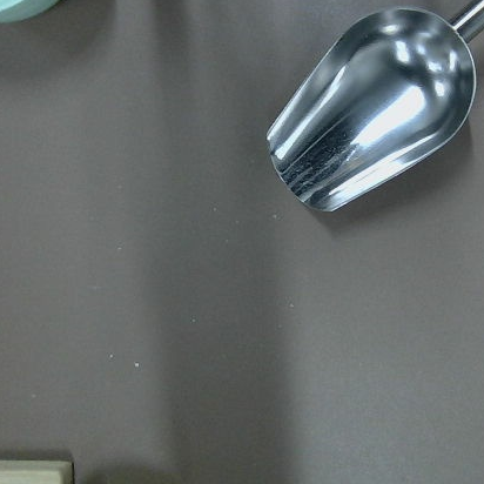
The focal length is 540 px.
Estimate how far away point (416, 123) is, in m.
0.35
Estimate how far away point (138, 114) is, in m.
0.40
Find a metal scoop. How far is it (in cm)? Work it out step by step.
Location: (389, 95)
Opposite edges: (386, 9), (473, 96)
Size in pixels = sqrt((473 - 386)^2 + (96 - 9)^2) = 123 px
True size: about 7.7 cm
Distance from the camera = focal length * true size / size in pixels = 540 * 7.7 / 123 = 33.8 cm
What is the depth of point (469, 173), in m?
0.37
